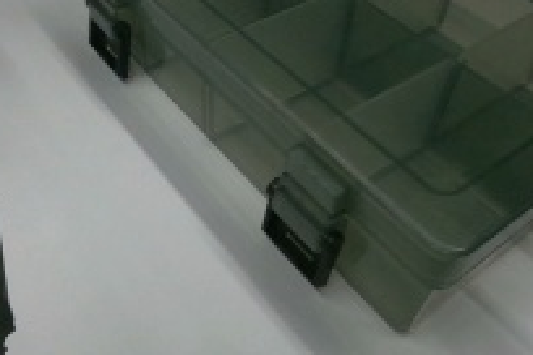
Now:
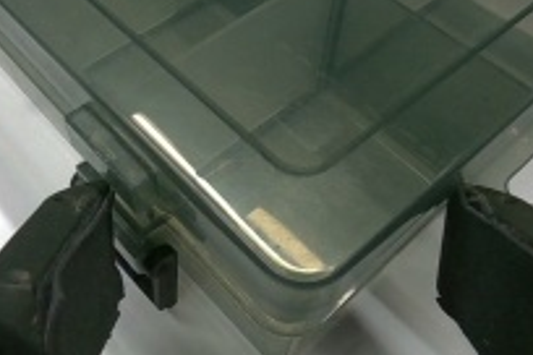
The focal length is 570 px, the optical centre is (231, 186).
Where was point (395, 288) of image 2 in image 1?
[484, 291]
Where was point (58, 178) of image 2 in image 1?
[235, 191]
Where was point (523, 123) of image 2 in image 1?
out of view
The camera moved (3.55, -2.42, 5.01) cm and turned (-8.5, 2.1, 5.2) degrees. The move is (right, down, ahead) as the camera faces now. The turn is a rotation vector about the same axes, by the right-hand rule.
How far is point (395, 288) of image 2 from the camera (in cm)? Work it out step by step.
In image 1: (484, 291)
Lens distortion: small
Without the rotation = (484, 291) rotated by (8.5, -2.1, -5.2) degrees = (461, 183)
Shift in y = 183 - 288 = -105 px
Pixels from centre = 183 - 186 = -3 px
Depth = (focal length * move down - pixels from centre * move ahead) / shift = (570 * (-2.42) - (-3) * 5.01) / (-105) = (-1379.4 - (-15.03)) / (-105) = -1364.37 / (-105) = 13.0 cm
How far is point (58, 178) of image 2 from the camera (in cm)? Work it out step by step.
In image 1: (235, 191)
Lens distortion: small
Without the rotation = (235, 191) rotated by (8.5, -2.1, -5.2) degrees = (211, 107)
Shift in x = 211 - 58 = 153 px
Pixels from centre = 211 - 231 = -20 px
Depth = (focal length * move right - pixels from centre * move ahead) / shift = (570 * 3.55 - (-20) * 5.01) / 153 = (2023.5 - (-100.2)) / 153 = 2123.7 / 153 = 13.9 cm
